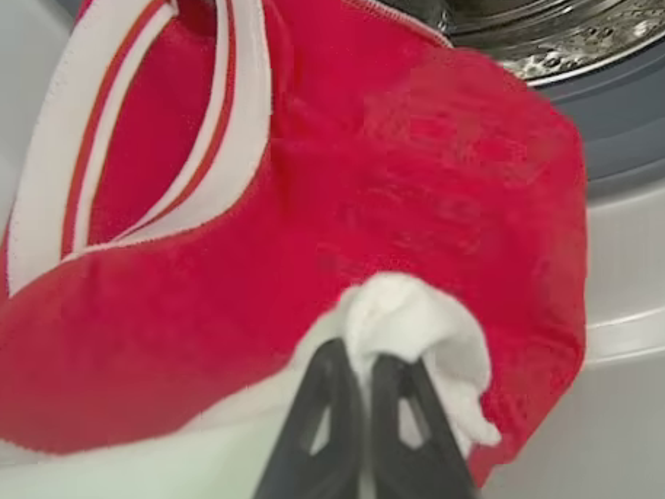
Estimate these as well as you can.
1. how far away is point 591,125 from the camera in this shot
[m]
Around 0.260 m.
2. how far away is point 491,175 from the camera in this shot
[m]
Around 0.226 m.
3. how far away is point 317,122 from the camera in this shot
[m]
Around 0.231 m.
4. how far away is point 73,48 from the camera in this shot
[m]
Around 0.197 m.
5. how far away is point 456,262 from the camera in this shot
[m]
Around 0.231 m.
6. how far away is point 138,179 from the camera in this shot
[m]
Around 0.208 m.
